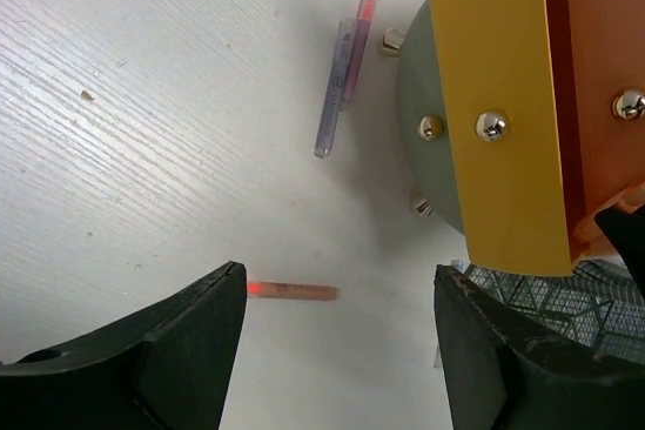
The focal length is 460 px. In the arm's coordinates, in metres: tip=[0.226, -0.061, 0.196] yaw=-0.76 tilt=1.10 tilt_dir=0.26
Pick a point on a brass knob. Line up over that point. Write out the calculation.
Brass knob: at (631, 105)
Spot straight below the gripper: (129, 244)
Gap right in the picture: about 0.213 m
Gap up in the picture: about 0.085 m
Picture right, in the arm's axes = (cos(yaw), sin(yaw)) = (cos(-0.76), sin(-0.76)) = (0.725, -0.689)
Picture up, in the arm's axes = (-sin(yaw), cos(yaw)) = (0.689, 0.725)
Move = gap right * picture right + gap up * picture up = 0.213 * (0.725, -0.689) + 0.085 * (0.689, 0.725) = (0.213, -0.085) m
New position = tip + move = (0.226, -0.061) + (0.213, -0.085) = (0.439, -0.146) m
Length of the move = sqrt(0.213^2 + (-0.085)^2) = 0.229 m
Already lined up (within 0.02 m)? 0.229 >= 0.02, so no
